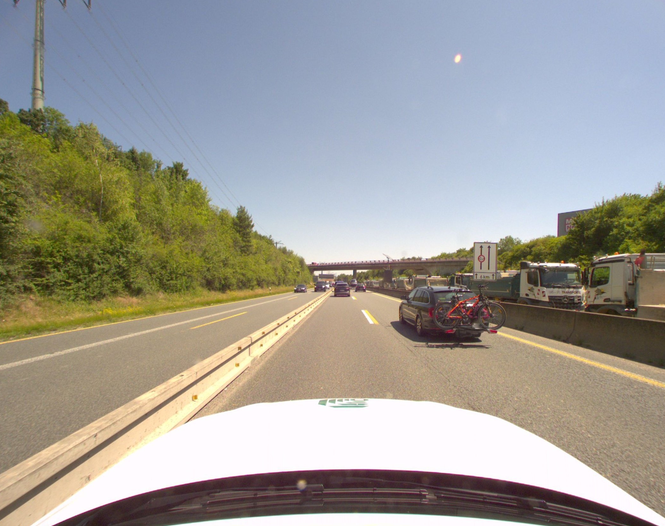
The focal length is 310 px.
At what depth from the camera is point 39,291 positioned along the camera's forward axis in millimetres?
13708

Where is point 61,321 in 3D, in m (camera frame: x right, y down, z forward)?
(-10.23, 2.19, 11.79)

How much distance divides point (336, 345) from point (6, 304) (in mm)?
12739

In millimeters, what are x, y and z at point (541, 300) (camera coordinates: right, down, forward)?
(10703, 1894, 15508)

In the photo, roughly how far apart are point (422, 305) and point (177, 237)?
1083 inches

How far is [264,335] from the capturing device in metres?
7.02

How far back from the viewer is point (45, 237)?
47.1 feet

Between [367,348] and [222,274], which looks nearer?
[367,348]

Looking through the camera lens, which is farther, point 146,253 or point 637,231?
point 637,231

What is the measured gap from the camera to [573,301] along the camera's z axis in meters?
15.0

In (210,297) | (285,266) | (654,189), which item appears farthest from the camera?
(285,266)

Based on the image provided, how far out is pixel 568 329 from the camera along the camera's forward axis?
7926 mm

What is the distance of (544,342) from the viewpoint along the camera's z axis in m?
7.60

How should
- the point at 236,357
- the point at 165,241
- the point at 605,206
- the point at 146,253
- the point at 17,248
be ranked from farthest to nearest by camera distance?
1. the point at 605,206
2. the point at 165,241
3. the point at 146,253
4. the point at 17,248
5. the point at 236,357

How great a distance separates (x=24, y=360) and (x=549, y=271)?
19.1 meters

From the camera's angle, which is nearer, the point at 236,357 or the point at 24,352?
the point at 236,357

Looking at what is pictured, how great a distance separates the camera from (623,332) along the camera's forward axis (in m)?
6.38

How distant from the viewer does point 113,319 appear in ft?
42.5

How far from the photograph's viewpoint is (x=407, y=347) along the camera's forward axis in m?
7.14

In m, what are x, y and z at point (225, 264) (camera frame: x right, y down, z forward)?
(-12.25, 0.22, 35.60)

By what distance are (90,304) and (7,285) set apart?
3.64 m

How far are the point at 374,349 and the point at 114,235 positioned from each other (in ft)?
56.4

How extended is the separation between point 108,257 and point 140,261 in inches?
116
